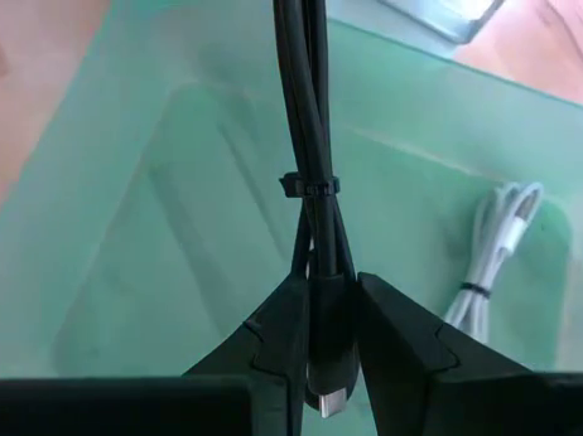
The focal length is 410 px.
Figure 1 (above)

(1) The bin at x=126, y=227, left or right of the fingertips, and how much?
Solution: Left 96 mm
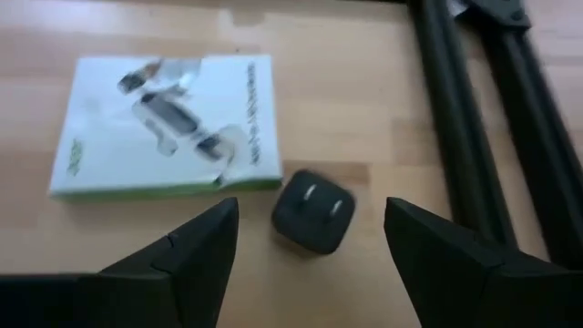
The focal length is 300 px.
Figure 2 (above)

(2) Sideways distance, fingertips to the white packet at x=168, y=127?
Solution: Left 78 mm
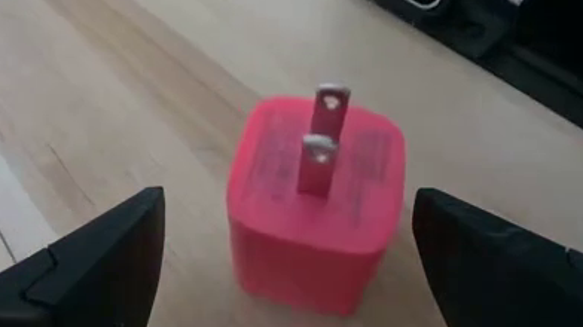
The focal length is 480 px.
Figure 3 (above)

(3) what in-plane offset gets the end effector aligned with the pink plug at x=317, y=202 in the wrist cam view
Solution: Right 5 mm, then up 5 mm
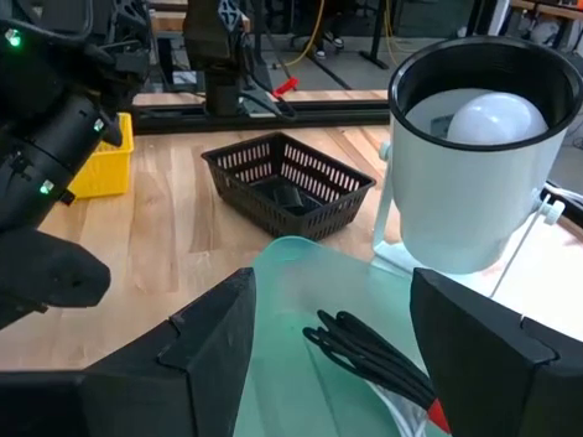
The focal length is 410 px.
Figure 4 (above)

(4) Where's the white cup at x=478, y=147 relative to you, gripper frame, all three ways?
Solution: Right 83 mm, then up 17 mm, then forward 117 mm
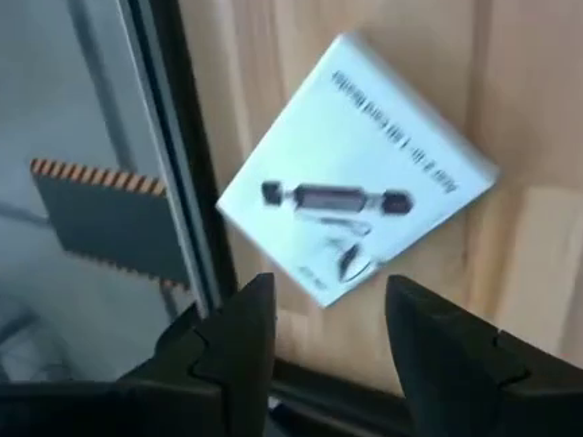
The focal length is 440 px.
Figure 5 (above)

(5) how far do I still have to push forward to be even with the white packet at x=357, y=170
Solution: 89 mm
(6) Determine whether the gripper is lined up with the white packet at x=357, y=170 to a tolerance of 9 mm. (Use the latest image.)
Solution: No
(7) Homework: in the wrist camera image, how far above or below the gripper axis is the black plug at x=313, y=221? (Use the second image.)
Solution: Down 23 mm
